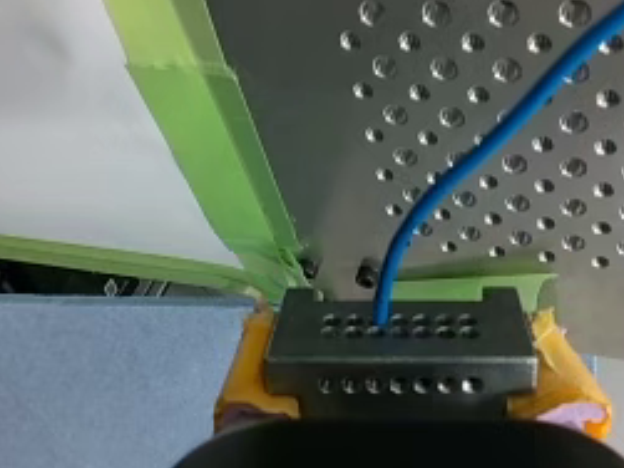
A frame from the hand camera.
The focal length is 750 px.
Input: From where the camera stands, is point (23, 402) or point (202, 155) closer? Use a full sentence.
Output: Checking point (23, 402) against point (202, 155), the one with less depth is point (202, 155).
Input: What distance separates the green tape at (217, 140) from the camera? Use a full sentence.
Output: From the viewpoint of this photo, the green tape at (217, 140) is 30.8 cm away.
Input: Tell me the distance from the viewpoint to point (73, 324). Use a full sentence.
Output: In this image, the depth of point (73, 324) is roughly 44.0 cm.
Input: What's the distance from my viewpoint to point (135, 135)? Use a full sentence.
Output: Looking through the camera, point (135, 135) is about 32.6 cm away.
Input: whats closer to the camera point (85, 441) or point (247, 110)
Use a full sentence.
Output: From the camera's viewpoint, the closer of point (85, 441) and point (247, 110) is point (247, 110).
